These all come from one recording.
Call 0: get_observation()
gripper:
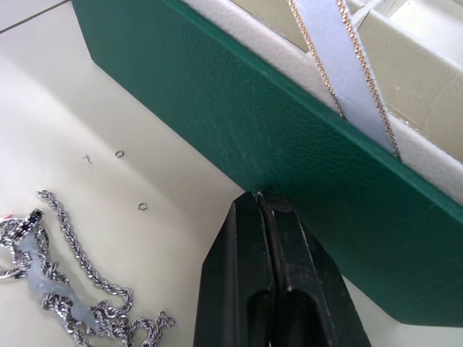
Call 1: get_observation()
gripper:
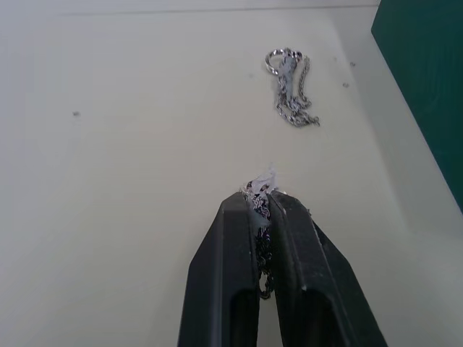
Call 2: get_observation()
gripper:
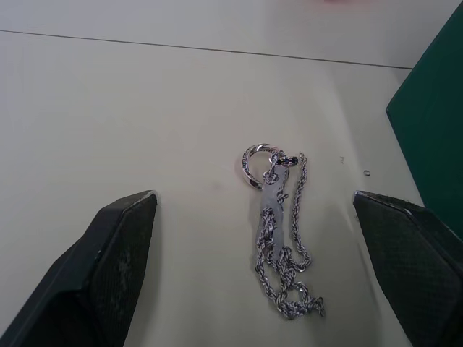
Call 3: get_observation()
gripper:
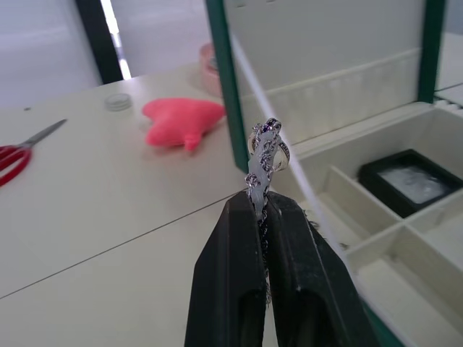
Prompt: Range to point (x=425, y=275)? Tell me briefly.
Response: From the lens, point (x=425, y=275) is about 20.1cm away.

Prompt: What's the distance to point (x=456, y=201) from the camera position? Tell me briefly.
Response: Point (x=456, y=201) has a depth from the camera of 23.5cm.

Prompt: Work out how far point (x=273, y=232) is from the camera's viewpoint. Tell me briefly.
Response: Looking through the camera, point (x=273, y=232) is about 7.4cm away.

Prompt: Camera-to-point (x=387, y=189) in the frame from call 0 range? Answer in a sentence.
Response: Relative to the camera, point (x=387, y=189) in the frame from call 0 sits at a depth of 6.2cm.

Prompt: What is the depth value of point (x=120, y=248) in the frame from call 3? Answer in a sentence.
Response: The estimated depth of point (x=120, y=248) in the frame from call 3 from the camera is 25.4cm.

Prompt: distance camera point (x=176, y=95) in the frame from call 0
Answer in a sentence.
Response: Point (x=176, y=95) in the frame from call 0 is at a depth of 9.7cm.

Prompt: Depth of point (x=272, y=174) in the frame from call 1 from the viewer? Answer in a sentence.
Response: The z-distance from the camera to point (x=272, y=174) in the frame from call 1 is 12.6cm.

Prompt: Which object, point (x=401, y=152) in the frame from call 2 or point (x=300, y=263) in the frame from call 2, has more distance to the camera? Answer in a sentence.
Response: Between point (x=401, y=152) in the frame from call 2 and point (x=300, y=263) in the frame from call 2, the more distant from the lens is point (x=401, y=152) in the frame from call 2.

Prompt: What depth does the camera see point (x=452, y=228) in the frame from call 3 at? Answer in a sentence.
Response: The scene depth at point (x=452, y=228) in the frame from call 3 is 23.8cm.

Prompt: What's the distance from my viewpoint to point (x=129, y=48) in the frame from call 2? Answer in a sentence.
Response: Seen from the camera, point (x=129, y=48) in the frame from call 2 lies at a depth of 16.4cm.

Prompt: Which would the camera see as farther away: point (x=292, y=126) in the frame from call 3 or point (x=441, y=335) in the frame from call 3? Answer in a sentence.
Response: Of the two, point (x=292, y=126) in the frame from call 3 and point (x=441, y=335) in the frame from call 3, the farther is point (x=292, y=126) in the frame from call 3.

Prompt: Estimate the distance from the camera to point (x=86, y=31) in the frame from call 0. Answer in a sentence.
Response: Along the camera's viewing axis, point (x=86, y=31) in the frame from call 0 is 11.3cm out.

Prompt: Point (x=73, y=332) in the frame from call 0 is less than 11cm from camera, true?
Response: yes

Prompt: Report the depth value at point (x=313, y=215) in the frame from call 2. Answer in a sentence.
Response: The image puts point (x=313, y=215) in the frame from call 2 at a depth of 10.7cm.

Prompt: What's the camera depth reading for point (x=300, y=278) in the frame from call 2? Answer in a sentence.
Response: In camera coordinates, point (x=300, y=278) in the frame from call 2 has a depth of 9.3cm.

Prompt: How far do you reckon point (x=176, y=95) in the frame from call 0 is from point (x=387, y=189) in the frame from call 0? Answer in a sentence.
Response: The estimated distance from point (x=387, y=189) in the frame from call 0 to point (x=176, y=95) in the frame from call 0 is 7.0cm.

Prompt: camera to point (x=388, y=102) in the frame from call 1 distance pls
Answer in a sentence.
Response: The estimated depth of point (x=388, y=102) in the frame from call 1 from the camera is 15.9cm.

